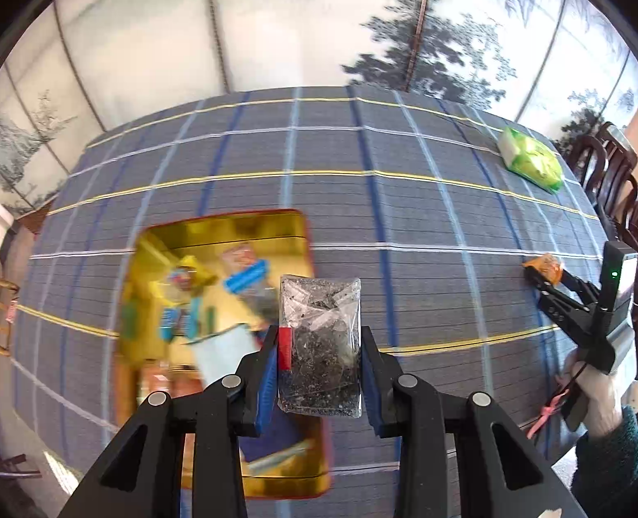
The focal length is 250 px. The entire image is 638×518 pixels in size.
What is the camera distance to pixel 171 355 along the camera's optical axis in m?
0.20

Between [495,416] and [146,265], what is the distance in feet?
0.94

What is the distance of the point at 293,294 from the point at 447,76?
0.76m

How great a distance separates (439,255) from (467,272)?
0.04 metres

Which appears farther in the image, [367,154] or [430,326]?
[367,154]

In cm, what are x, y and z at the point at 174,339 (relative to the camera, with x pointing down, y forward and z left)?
(7.8, 20.9, 14.1)

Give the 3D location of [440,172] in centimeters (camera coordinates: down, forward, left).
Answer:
(-12.6, 32.0, -17.5)

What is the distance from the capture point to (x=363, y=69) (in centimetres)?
51.3

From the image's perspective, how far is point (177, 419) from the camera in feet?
0.19

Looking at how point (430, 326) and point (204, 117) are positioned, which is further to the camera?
point (204, 117)

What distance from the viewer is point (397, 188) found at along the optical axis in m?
0.30

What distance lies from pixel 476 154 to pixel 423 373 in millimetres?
369

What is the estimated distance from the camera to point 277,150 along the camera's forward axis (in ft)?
1.09

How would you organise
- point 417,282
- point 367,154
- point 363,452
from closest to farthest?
point 363,452 < point 417,282 < point 367,154

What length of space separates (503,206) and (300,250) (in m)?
0.30

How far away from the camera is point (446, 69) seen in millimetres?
479

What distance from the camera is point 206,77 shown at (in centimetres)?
51.1

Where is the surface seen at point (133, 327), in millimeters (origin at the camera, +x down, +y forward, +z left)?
(62, 184, 174)

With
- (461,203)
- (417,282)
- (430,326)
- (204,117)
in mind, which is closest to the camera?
(430,326)

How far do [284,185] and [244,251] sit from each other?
0.371 feet

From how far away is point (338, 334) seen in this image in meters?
0.10

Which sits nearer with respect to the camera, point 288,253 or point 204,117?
point 288,253

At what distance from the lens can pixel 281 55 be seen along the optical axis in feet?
1.58
